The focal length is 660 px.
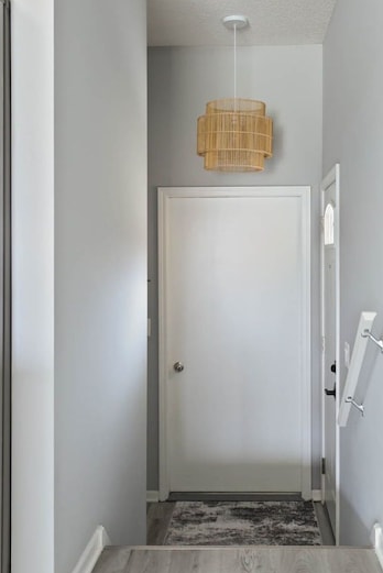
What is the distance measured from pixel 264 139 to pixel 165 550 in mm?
2304

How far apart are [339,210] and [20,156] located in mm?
1932

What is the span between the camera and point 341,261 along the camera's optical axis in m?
3.19

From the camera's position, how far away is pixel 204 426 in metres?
4.29

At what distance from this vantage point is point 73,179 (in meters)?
1.93

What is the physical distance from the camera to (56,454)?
5.87ft

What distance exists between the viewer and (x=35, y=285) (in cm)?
175

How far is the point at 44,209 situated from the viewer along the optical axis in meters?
1.74

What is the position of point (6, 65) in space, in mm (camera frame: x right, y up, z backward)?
(-477, 572, -1715)

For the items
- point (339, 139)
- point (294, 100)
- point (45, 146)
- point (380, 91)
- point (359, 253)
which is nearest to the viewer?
point (45, 146)

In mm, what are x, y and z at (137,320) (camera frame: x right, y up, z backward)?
(-238, -148, -2969)

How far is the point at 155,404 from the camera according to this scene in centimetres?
431

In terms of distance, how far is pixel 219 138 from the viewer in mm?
3602

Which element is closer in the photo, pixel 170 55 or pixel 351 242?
pixel 351 242

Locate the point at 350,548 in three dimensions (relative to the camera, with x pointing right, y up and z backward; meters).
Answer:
(0.52, -0.85, -2.17)

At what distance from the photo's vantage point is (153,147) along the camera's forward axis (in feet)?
13.9

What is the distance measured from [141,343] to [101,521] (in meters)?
0.95

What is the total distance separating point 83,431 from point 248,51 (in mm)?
2932

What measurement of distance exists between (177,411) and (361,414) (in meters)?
1.91

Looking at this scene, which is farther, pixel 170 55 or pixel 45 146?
pixel 170 55

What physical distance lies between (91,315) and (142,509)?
1.42 meters

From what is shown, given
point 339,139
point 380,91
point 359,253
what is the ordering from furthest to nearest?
point 339,139
point 359,253
point 380,91

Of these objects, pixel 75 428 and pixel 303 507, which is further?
pixel 303 507
